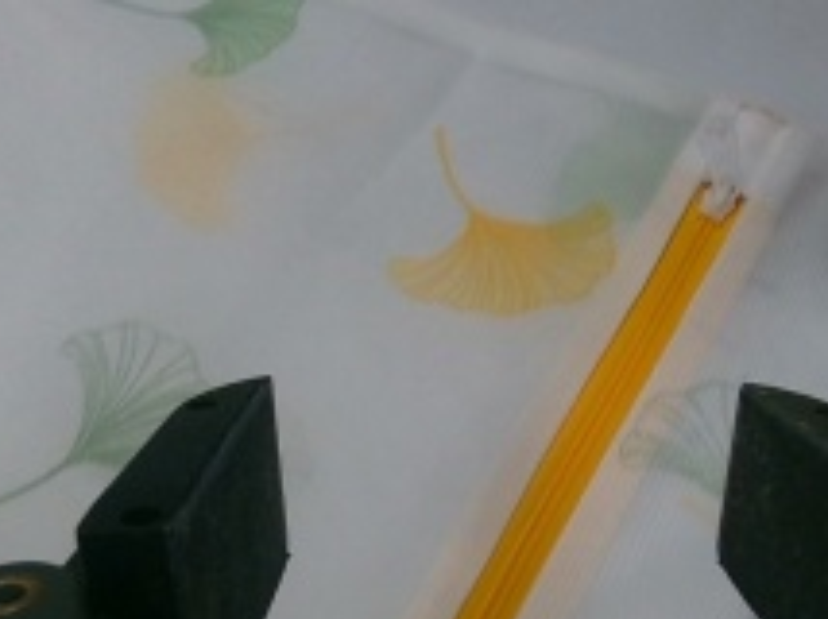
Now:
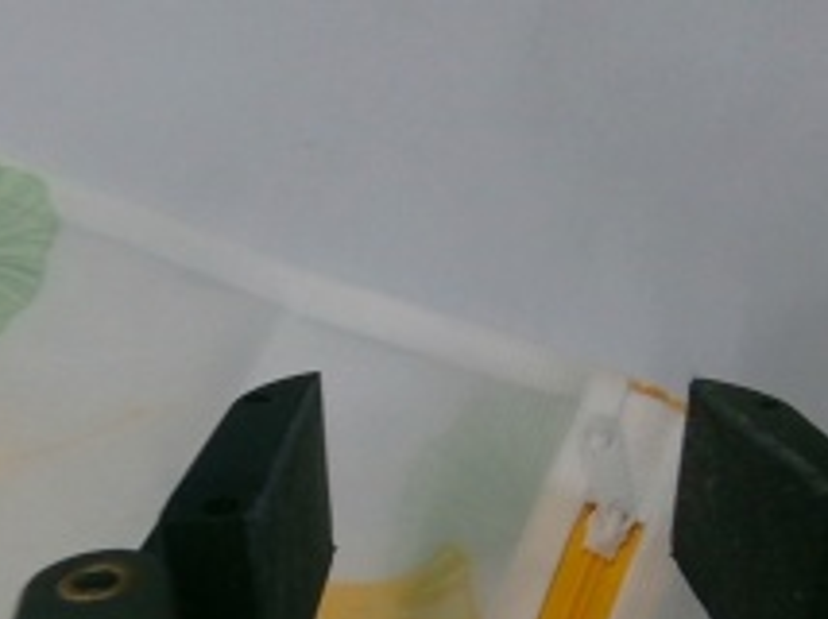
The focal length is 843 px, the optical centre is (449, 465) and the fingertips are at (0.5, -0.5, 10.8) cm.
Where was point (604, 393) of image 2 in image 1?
[723, 106]
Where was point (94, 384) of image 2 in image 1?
[331, 95]
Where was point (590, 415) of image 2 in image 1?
[711, 118]
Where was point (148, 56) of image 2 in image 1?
out of view
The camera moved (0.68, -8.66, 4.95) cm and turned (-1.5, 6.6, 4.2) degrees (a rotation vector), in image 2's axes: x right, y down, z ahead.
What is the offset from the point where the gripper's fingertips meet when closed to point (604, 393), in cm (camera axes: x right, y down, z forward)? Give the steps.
Same point in image 1: (723, 106)
Lens distortion: small
With the camera's turn undone = (723, 106) rotated by (1.5, -6.6, -4.2) degrees = (595, 75)
Parallax in y = 75 - 393 = -318 px
Pixels from centre = 75 - 465 = -390 px
Depth = (focal length * move down - pixels from centre * move ahead) / parallax = (843 * (-8.66) - (-390) * 4.95) / (-318) = (-7300.38 - (-1930.5)) / (-318) = -5369.88 / (-318) = 16.9 cm
Right of the camera = (x - centre x) * depth / focal length = (604 - 449) * 16.9 / 843 = 3.1 cm
Down from the camera = (y - centre y) * depth / focal length = (393 - 465) * 16.9 / 843 = -1.4 cm
From the fingertips = (right, down, depth) - fingertips = (3.1, -1.4, 16.9) - (0.5, -0.5, 10.8) = (2.6, -0.9, 6.1) cm
Between the fingers? no
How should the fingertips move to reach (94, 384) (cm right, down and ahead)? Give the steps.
Same point in image 1: (331, 95)
Lens distortion: small
With the camera's turn undone = (331, 95) rotated by (1.5, -6.6, -4.2) degrees = (199, 72)
Parallax in y = 72 - 384 = -312 px
Pixels from centre = 72 - 465 = -393 px
Depth = (focal length * move down - pixels from centre * move ahead) / parallax = (843 * (-8.66) - (-393) * 4.95) / (-312) = (-7300.38 - (-1945.35)) / (-312) = -5355.03 / (-312) = 17.2 cm
Right of the camera = (x - centre x) * depth / focal length = (94 - 449) * 17.2 / 843 = -7.2 cm
Down from the camera = (y - centre y) * depth / focal length = (384 - 465) * 17.2 / 843 = -1.7 cm
From the fingertips = (right, down, depth) - fingertips = (-7.2, -1.7, 17.2) - (0.5, -0.5, 10.8) = (-7.7, -1.2, 6.4) cm
Between the fingers? no
